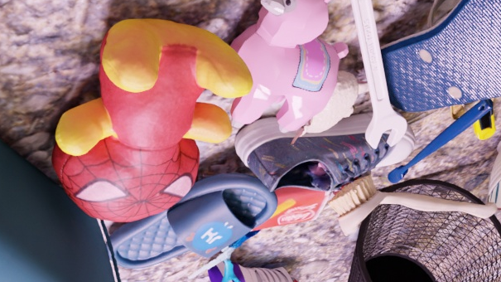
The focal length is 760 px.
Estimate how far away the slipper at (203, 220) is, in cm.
85.4
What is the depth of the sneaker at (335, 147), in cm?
85.8
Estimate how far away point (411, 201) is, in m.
0.960
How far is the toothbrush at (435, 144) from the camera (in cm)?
87.7
